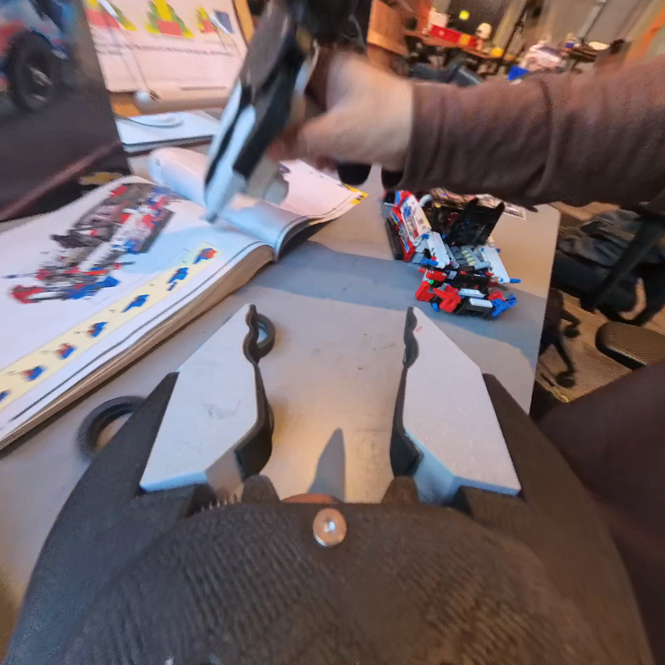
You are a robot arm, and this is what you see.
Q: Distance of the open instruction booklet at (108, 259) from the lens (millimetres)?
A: 246 millimetres
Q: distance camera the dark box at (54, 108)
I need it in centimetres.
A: 25 centimetres
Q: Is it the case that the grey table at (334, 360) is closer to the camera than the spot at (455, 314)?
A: Yep
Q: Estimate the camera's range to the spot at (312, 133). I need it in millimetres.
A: 219 millimetres
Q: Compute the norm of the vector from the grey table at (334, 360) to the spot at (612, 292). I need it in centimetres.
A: 116 centimetres
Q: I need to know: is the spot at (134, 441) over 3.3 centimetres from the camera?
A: Yep
